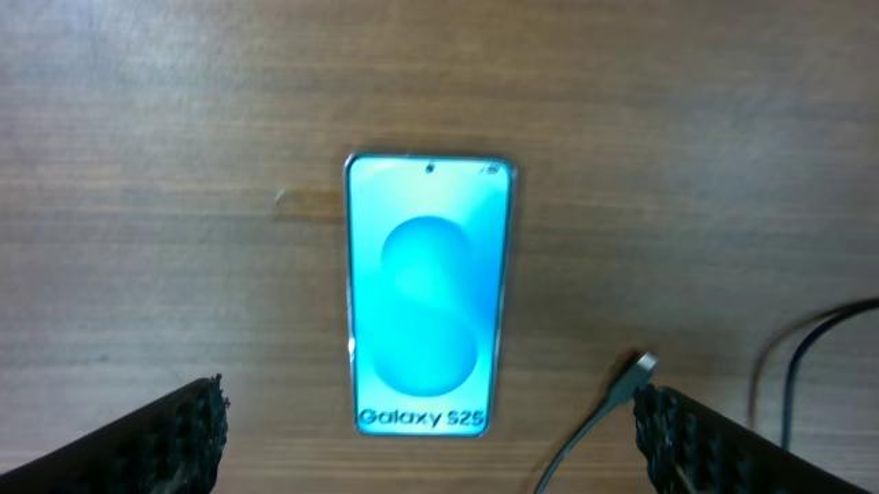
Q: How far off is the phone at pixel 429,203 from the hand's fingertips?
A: The phone at pixel 429,203 is 108 mm away.
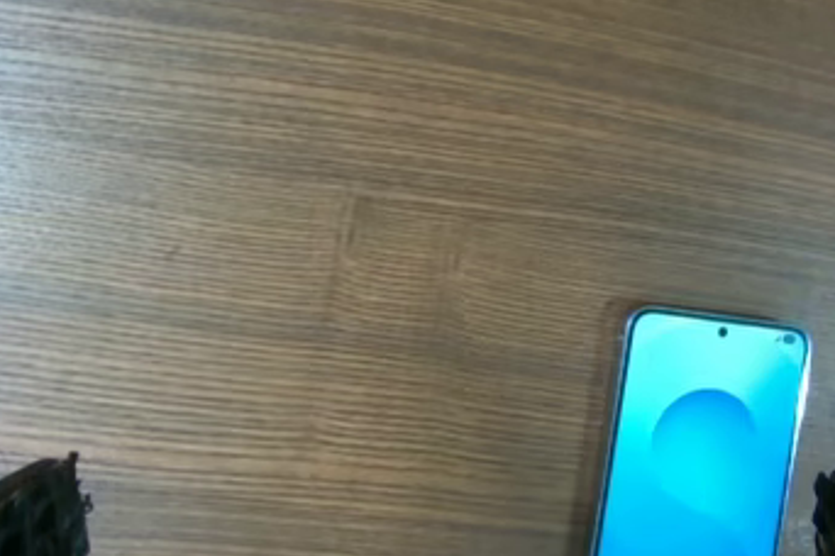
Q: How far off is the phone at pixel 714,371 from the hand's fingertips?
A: The phone at pixel 714,371 is 203 mm away.
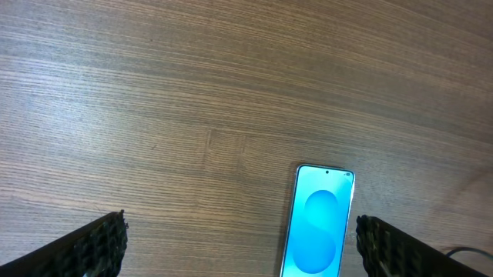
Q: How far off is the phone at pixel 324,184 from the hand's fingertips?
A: The phone at pixel 324,184 is 203 mm away.
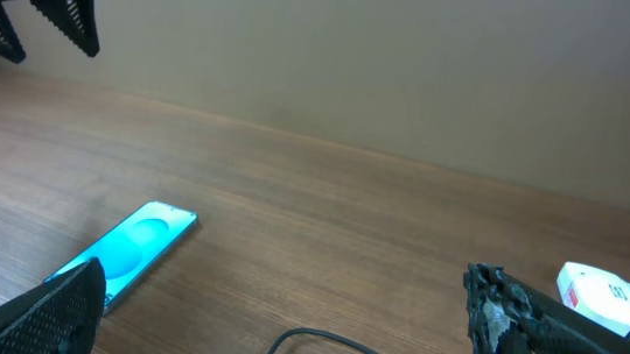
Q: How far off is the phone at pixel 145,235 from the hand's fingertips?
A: The phone at pixel 145,235 is 329 mm away.
